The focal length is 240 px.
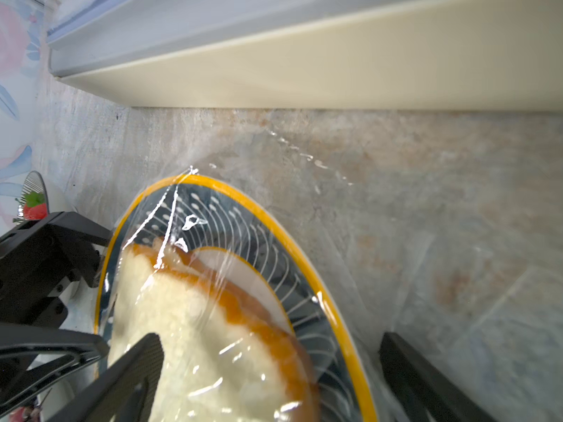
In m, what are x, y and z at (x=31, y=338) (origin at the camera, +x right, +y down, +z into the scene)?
(-0.129, 0.062, 0.119)

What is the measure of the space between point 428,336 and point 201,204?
0.383 ft

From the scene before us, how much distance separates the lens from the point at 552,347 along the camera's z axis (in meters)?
0.075

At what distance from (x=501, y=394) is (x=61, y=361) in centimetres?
20.6

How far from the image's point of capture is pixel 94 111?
28.9 centimetres

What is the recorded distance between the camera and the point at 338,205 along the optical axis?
114mm

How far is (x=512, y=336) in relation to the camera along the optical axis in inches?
3.15

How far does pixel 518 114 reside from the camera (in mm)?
81

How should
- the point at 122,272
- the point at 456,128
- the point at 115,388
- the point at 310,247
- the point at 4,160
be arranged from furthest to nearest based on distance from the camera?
the point at 4,160
the point at 122,272
the point at 310,247
the point at 456,128
the point at 115,388

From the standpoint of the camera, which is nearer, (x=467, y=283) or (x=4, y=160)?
(x=467, y=283)

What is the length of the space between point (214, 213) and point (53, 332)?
4.18 inches

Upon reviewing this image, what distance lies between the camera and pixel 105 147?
26.7cm

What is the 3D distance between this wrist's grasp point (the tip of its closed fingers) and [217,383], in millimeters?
29

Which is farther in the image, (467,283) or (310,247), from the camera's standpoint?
(310,247)

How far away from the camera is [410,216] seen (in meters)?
0.097

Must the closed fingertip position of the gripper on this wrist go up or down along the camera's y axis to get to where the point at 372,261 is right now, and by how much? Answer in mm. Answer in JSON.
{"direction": "up", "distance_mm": 30}

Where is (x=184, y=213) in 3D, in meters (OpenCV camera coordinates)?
(-0.056, 0.002, 0.133)

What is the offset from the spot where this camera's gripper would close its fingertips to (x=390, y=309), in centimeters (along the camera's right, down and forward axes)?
(4.7, -1.2, 0.5)

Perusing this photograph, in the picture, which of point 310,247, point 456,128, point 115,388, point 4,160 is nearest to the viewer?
point 115,388

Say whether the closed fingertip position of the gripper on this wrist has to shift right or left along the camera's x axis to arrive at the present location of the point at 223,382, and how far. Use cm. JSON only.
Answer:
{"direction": "left", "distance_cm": 2.2}

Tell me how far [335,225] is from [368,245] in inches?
0.67

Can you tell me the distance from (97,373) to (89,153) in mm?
243

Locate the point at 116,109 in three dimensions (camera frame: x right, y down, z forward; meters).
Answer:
(-0.181, -0.104, 0.254)

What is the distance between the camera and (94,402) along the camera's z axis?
0.061 meters

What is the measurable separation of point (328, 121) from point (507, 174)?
71 mm

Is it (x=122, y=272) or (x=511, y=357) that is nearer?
(x=511, y=357)

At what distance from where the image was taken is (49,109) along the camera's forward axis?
40.9 cm
